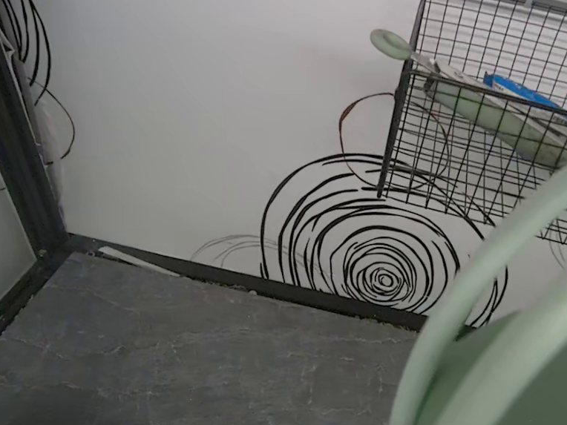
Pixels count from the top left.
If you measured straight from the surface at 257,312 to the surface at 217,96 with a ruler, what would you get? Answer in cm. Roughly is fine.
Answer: ~24 cm
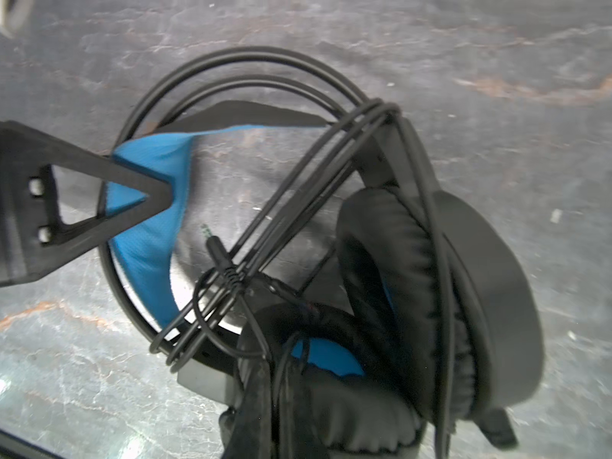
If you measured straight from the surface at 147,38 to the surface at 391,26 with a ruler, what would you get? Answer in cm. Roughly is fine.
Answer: ~17 cm
